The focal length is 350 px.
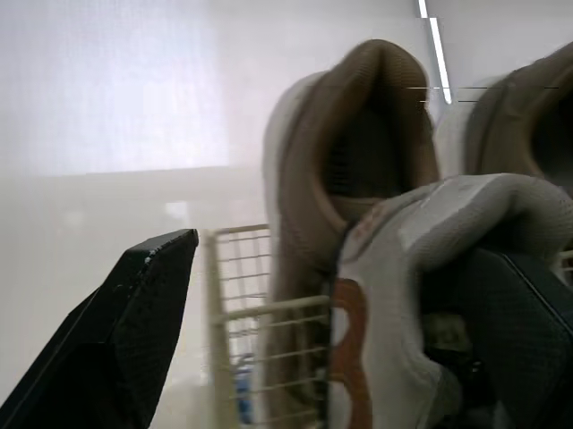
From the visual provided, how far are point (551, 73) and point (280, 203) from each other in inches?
5.99

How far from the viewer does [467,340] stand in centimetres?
8.7

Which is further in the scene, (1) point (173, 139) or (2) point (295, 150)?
(1) point (173, 139)

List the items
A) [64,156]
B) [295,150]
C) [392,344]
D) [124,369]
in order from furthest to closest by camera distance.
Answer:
1. [64,156]
2. [295,150]
3. [392,344]
4. [124,369]

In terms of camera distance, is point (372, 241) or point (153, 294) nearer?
point (153, 294)

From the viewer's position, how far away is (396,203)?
0.11 m

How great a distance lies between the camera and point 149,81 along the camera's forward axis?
0.71 m

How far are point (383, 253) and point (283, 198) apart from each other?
77mm

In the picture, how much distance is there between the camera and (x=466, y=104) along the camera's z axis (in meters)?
0.22

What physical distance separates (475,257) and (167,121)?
28.13 inches

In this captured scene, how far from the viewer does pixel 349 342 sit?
0.346 feet

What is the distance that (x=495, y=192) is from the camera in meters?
0.08

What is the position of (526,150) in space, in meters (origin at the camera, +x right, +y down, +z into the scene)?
(0.122, -0.032, 0.178)

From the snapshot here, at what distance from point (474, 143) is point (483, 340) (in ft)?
0.52

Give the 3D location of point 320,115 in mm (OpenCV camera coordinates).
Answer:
(14, -44, 156)

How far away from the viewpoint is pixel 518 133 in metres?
0.18

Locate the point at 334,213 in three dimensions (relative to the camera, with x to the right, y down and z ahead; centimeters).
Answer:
(2.0, 0.0, 15.2)

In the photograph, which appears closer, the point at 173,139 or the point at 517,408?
the point at 517,408

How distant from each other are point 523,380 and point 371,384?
38mm

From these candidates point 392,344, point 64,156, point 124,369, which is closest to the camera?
point 124,369

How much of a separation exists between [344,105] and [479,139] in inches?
3.84

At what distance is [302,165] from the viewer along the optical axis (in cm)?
15.6

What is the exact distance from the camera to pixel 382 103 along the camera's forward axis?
169 millimetres
